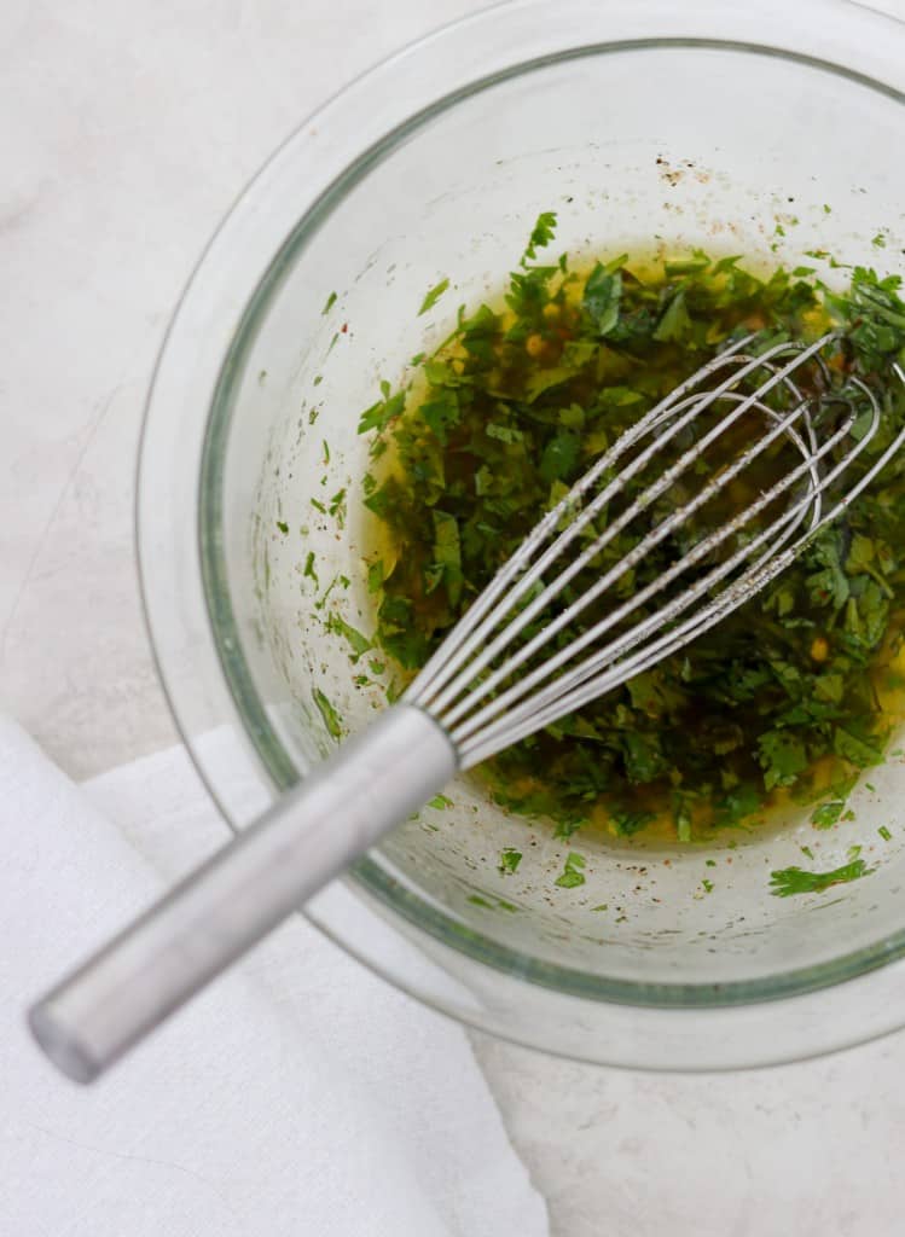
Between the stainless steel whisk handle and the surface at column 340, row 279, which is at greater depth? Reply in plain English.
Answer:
When the stainless steel whisk handle and the surface at column 340, row 279 are compared by camera distance, the farther is the surface at column 340, row 279.
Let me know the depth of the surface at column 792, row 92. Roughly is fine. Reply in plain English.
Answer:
The estimated depth of the surface at column 792, row 92 from the camera is 49 centimetres.
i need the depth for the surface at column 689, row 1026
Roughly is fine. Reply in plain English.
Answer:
Seen from the camera, the surface at column 689, row 1026 lies at a depth of 47 centimetres.
